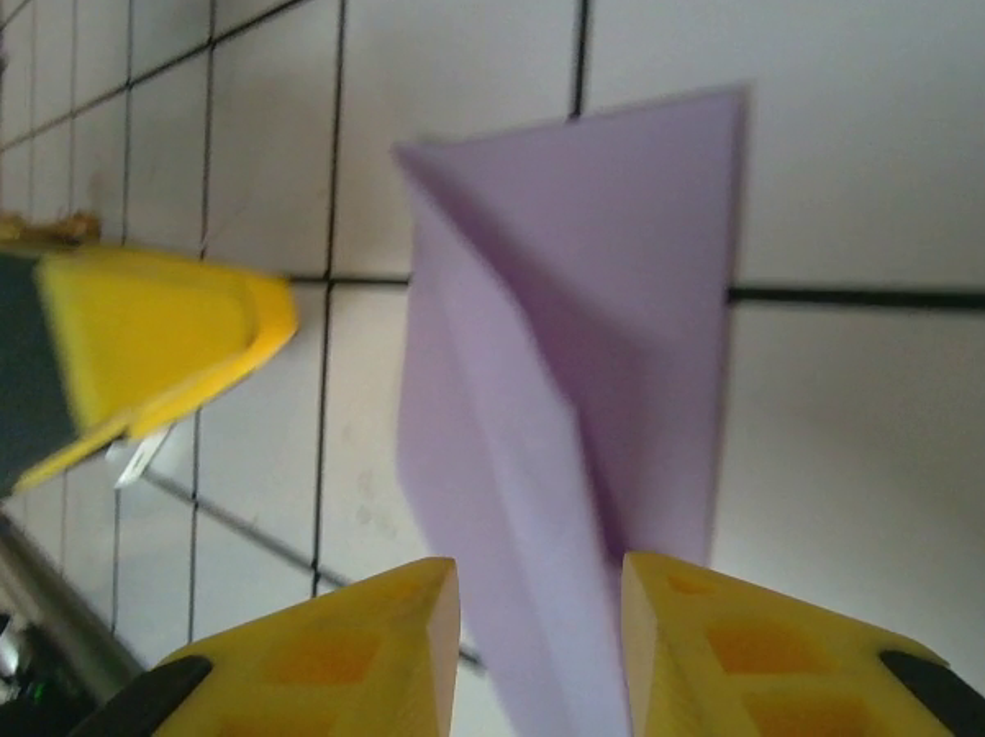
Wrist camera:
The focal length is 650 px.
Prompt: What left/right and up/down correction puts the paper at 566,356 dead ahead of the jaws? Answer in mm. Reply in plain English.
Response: The in-plane displacement between the gripper axis and the paper at 566,356 amounts to 8 mm to the right and 3 mm up.

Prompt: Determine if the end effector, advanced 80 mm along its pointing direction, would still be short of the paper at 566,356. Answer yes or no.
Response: no

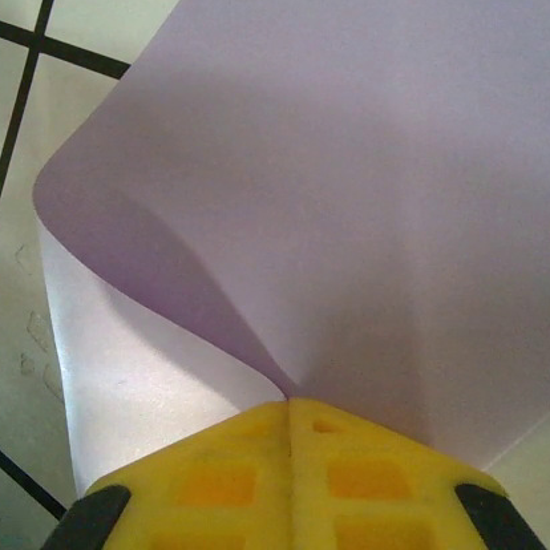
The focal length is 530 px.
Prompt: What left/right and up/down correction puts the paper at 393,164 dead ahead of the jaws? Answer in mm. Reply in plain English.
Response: The in-plane displacement between the gripper axis and the paper at 393,164 amounts to 17 mm to the right and 44 mm up.

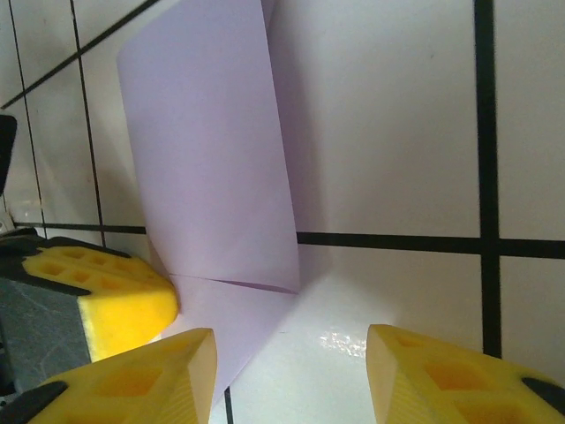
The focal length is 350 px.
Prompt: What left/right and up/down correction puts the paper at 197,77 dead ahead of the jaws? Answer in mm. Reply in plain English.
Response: The in-plane displacement between the gripper axis and the paper at 197,77 amounts to 36 mm to the left and 60 mm up.

